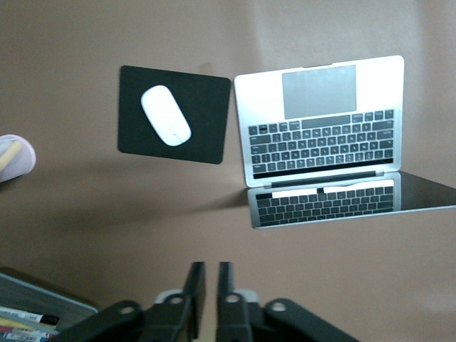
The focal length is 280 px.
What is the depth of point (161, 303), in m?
0.115
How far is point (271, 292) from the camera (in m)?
0.608
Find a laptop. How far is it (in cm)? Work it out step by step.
Pixel: (320, 127)
Endpoints: (242, 152), (400, 133)
Apparent size = √((400 - 242)² + (152 - 133)²) = 159 px
Actual size ≈ 30.1 cm
Depth = focal length · actual size / apparent size = 280 · 30.1 / 159 = 53.0 cm
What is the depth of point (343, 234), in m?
0.573
